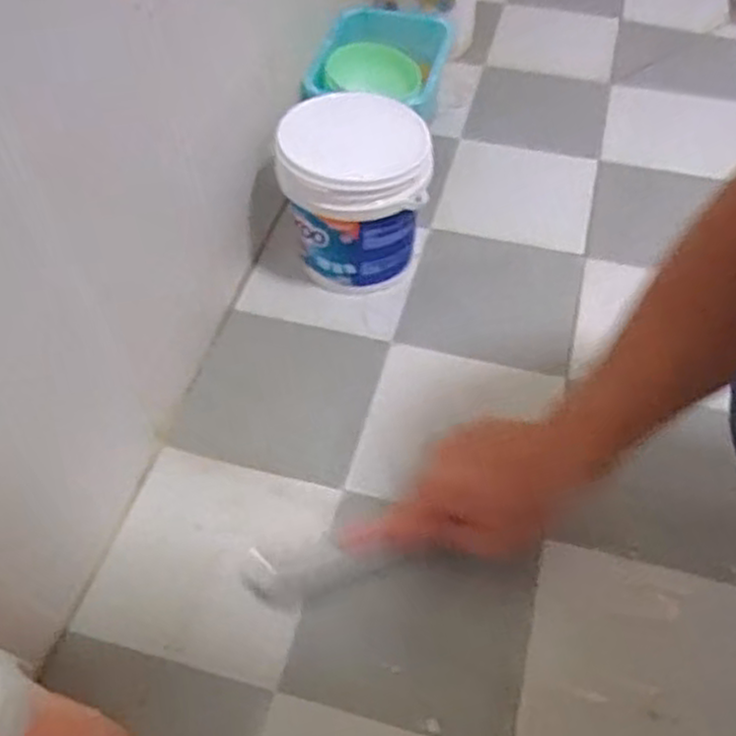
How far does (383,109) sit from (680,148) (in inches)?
15.10

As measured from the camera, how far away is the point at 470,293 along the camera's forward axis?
69.9 cm

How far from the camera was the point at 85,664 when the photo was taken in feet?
1.630

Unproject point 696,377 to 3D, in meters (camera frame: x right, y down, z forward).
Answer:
(0.182, 0.005, 0.421)

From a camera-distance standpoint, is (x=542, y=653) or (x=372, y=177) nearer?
(x=542, y=653)

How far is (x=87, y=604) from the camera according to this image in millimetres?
518

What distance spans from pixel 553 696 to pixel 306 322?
0.368 m

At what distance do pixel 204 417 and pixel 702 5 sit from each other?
2.965ft

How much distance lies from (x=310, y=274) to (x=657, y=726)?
466 millimetres

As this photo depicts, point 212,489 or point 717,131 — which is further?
point 717,131

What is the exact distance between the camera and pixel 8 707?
0.297 meters

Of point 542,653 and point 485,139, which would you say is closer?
point 542,653

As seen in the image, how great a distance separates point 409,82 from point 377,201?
0.827ft

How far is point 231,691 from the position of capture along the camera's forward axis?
0.492 m

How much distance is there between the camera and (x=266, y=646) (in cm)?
50.3

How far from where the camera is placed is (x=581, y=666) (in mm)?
492

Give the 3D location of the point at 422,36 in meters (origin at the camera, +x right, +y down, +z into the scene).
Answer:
(0.060, -0.361, 0.826)

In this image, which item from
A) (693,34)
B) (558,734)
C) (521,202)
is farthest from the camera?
(693,34)

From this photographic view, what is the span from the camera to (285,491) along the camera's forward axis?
57.6 centimetres

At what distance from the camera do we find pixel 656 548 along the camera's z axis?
0.626 m

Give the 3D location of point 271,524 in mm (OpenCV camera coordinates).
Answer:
(-70, 114, 552)

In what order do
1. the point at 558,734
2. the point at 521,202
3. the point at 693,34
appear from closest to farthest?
the point at 558,734 → the point at 521,202 → the point at 693,34

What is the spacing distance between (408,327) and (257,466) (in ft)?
0.603
